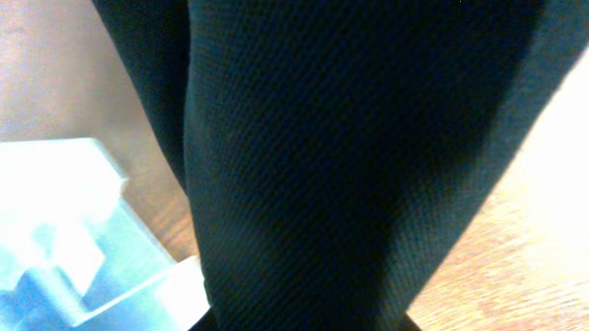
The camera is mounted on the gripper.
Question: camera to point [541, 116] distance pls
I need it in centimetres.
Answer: That's 14.9 centimetres.

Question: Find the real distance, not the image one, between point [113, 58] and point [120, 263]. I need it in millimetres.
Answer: Best guess: 225 millimetres.

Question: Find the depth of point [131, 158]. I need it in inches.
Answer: Looks like 11.3 inches.

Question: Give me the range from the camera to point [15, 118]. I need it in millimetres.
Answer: It's 362 millimetres away.

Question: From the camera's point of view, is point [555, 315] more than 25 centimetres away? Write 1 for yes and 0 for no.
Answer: 0

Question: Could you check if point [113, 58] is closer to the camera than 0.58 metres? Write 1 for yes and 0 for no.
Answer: 1

